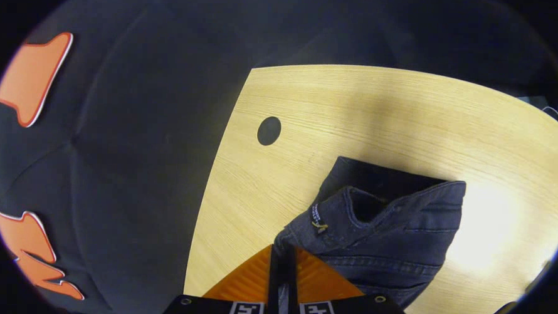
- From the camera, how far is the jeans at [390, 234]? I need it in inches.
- It's 6.5 in away.
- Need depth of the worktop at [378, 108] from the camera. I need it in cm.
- The camera is 22.2 cm from the worktop at [378, 108].
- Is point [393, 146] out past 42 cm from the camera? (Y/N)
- N
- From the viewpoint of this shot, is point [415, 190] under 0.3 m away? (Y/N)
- Y
